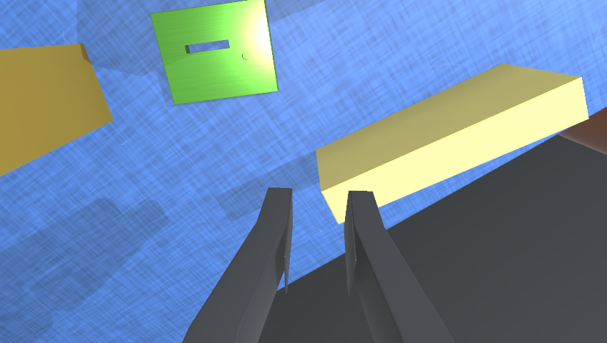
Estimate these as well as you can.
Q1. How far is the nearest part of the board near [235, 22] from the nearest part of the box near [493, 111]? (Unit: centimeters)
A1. 5.6

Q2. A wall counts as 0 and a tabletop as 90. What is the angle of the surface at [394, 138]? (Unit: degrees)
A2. 0

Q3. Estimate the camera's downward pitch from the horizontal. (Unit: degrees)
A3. 67

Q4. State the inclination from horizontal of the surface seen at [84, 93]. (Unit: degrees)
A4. 90

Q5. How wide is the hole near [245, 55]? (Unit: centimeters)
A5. 0.5

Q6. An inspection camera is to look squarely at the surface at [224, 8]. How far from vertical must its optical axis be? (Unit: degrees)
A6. 0

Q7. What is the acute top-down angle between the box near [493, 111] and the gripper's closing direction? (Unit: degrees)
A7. 28

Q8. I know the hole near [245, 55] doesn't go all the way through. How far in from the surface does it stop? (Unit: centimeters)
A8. 0.3

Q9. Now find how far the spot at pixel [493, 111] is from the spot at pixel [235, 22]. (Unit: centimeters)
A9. 17.2

